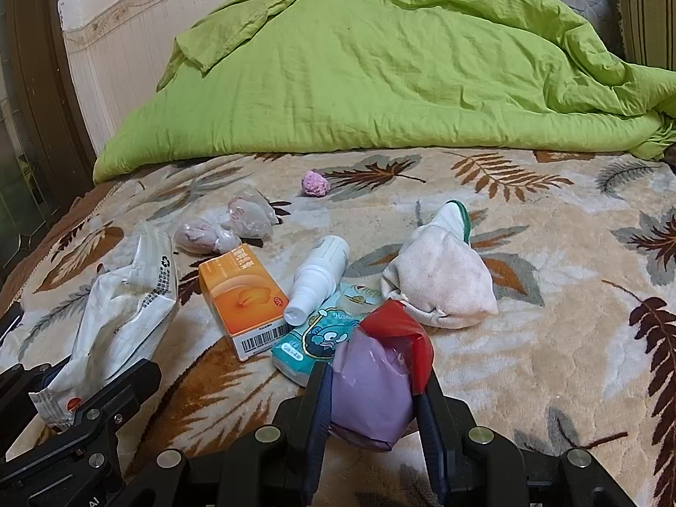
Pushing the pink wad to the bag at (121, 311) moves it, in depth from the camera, closer
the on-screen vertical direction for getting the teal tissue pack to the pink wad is up
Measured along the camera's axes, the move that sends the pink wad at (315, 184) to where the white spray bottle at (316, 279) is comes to 1.1 inches to the right, 4.3 inches down and 5.8 inches back.
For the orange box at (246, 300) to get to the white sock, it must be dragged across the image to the right.
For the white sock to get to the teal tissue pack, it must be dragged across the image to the left.
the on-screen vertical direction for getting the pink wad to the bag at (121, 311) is down
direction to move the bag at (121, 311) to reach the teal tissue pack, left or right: right
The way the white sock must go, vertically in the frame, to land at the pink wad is up.
